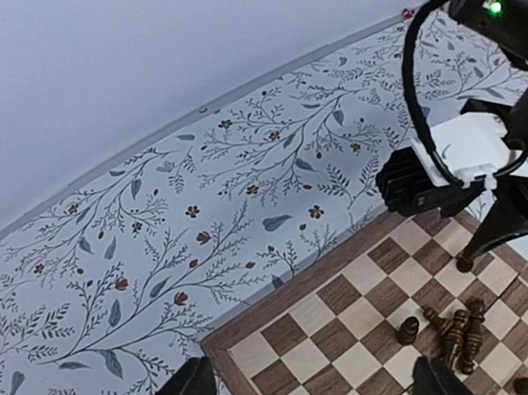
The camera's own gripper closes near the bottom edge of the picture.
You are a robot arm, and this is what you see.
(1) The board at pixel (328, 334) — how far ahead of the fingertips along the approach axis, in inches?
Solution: Approx. 6.7 in
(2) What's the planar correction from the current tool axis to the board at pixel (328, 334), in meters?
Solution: Right: 0.012 m / down: 0.173 m
